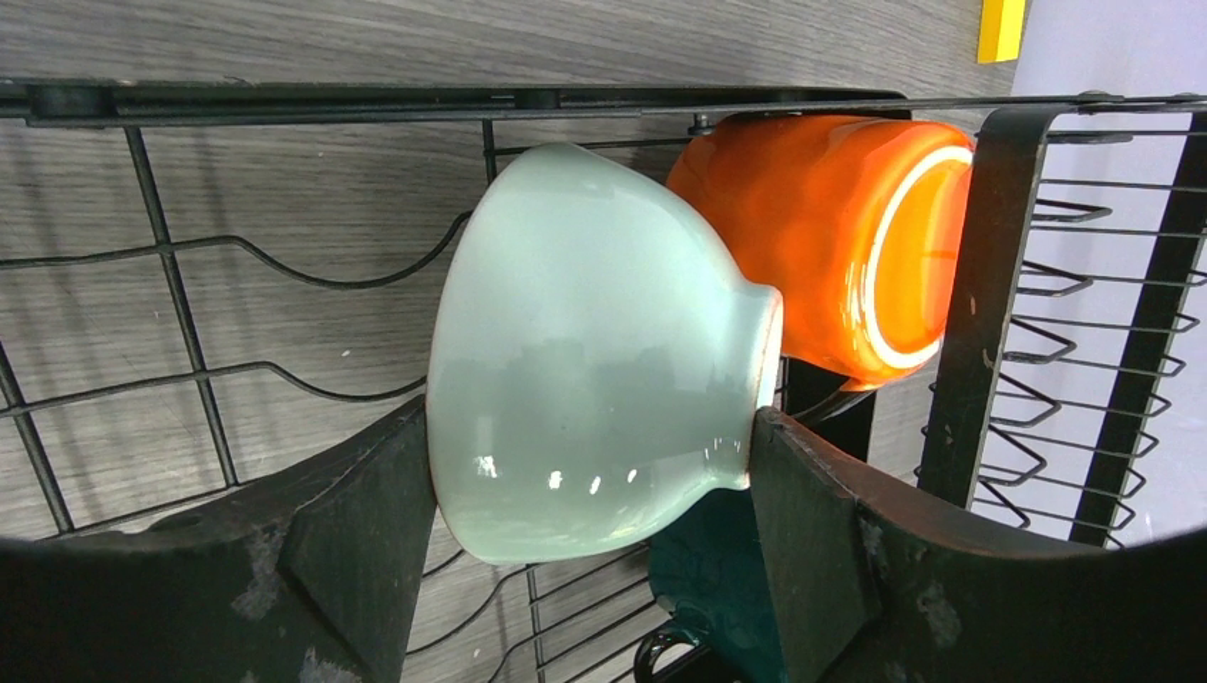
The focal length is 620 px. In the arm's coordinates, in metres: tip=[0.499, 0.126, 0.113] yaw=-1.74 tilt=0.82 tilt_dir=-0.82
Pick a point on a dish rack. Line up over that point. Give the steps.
Dish rack: at (991, 337)
Where the gripper would land: (594, 413)
Error right in the image ≈ 0.131 m
Error up in the image ≈ 0.007 m
Image right, in the arm's axes = (cos(yaw), sin(yaw)) = (cos(-1.74), sin(-1.74)) = (-0.168, -0.986)
Image up, in the arm's axes = (-sin(yaw), cos(yaw)) = (0.986, -0.168)
Move = error right × image right + error up × image up = 0.131 × (-0.168, -0.986) + 0.007 × (0.986, -0.168) = (-0.015, -0.130) m
Goal = tip + move = (0.499, 0.126) + (-0.015, -0.130) = (0.484, -0.004) m
Distance to move = √((-0.015)² + (-0.130)²) = 0.131 m
Lined up already (within 0.02 m)? 0.131 ≥ 0.02, so no
